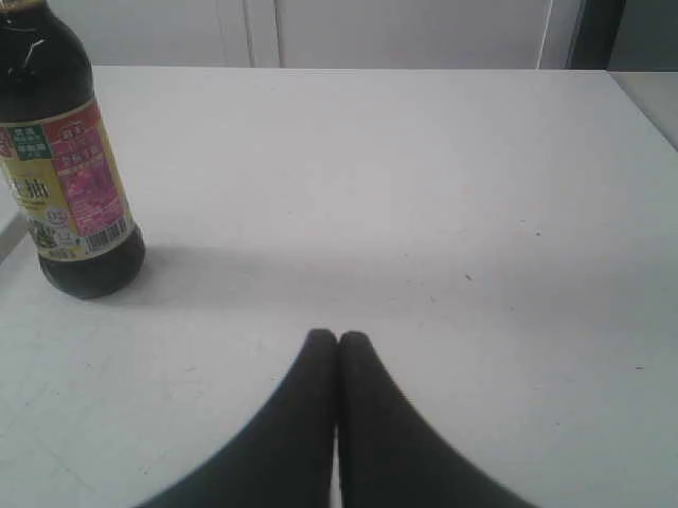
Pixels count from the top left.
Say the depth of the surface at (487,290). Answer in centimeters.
35.6 centimeters.

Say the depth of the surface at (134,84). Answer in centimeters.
69.3 centimeters.

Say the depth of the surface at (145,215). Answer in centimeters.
44.5 centimeters.

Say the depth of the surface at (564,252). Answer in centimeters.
38.5 centimeters.

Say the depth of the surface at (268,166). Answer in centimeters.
50.3 centimeters.

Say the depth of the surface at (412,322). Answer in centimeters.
33.5 centimeters.

